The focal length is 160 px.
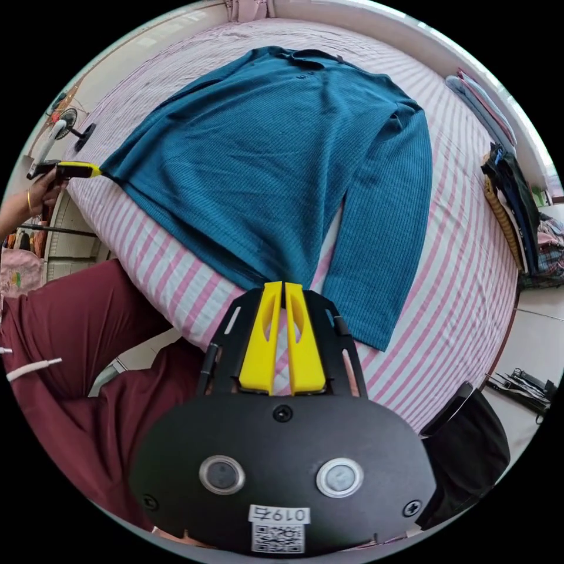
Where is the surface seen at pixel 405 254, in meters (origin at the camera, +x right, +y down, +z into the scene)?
(0.174, -0.042, 0.190)

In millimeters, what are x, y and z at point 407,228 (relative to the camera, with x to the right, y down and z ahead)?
(183, -80, 188)

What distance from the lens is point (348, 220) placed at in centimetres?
19.0

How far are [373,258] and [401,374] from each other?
19.1 cm

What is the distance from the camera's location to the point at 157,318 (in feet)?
1.10

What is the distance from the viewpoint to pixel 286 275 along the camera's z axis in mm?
190

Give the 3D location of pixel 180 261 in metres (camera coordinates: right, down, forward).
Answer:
(-0.135, -0.032, 0.197)

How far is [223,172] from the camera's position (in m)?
0.19

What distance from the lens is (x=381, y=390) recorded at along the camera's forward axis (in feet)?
0.65

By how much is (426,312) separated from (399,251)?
108 mm

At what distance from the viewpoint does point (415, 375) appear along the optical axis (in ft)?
0.64

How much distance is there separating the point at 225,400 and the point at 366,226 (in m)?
0.23

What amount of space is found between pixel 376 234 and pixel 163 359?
0.46m

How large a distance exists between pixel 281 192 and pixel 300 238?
6.5 cm

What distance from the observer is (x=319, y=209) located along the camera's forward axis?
183 millimetres

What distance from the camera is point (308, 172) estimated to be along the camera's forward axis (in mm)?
180

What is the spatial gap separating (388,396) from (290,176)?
0.36 metres

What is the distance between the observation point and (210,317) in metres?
0.20
